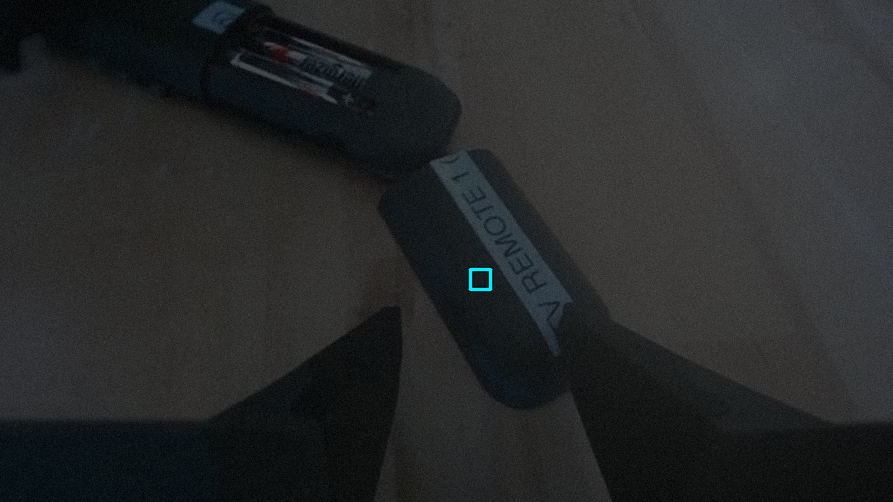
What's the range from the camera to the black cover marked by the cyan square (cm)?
10.7 centimeters.
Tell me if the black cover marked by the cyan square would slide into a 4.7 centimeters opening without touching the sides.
Yes.
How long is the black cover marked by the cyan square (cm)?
6.4 centimeters.
